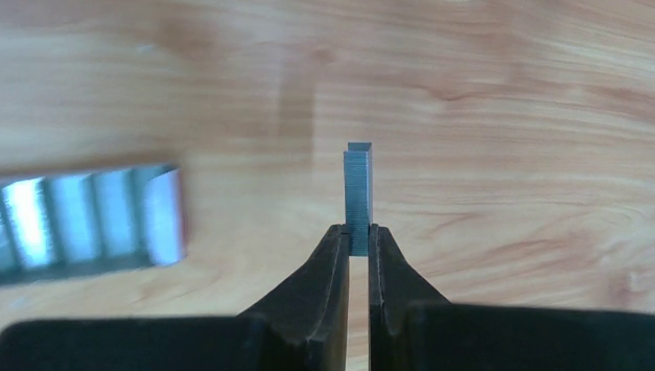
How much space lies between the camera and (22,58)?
0.14 m

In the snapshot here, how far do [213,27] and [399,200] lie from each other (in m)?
0.11

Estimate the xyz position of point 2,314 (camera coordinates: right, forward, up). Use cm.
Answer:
(-12.0, 17.3, -4.8)

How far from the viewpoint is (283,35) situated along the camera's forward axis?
165 mm

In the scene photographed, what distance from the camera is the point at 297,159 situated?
187 millimetres

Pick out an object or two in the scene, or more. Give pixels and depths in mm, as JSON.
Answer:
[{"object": "red-and-white carton", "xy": [53, 225], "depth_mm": 162}]

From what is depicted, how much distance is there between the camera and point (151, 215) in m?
0.17

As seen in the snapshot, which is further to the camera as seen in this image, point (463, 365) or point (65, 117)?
point (65, 117)

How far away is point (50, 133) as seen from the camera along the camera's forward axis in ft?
0.51

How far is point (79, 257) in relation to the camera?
0.558 feet

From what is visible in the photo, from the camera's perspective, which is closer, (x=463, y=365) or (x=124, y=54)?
(x=463, y=365)

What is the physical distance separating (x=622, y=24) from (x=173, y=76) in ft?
0.70

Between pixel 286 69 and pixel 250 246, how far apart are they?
0.08 meters

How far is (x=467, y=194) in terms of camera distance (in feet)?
0.74

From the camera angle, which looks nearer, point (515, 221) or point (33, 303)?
point (33, 303)

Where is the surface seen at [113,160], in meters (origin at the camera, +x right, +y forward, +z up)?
(-0.076, 0.163, 0.009)

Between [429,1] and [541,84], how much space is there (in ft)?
0.25

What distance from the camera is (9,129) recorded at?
0.490 feet
